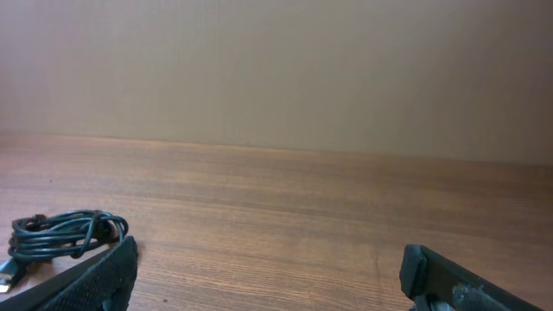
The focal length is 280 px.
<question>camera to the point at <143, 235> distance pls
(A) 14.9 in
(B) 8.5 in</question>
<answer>(A)</answer>
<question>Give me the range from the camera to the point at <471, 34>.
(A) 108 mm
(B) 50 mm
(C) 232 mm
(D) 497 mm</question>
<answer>(D)</answer>
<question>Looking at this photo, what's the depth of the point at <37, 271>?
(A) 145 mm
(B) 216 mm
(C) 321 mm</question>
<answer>(C)</answer>
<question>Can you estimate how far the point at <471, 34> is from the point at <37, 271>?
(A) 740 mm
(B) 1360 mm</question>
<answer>(A)</answer>
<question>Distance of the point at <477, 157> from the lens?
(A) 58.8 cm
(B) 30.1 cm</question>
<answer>(A)</answer>
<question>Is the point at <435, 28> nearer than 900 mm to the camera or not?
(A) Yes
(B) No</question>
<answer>(A)</answer>
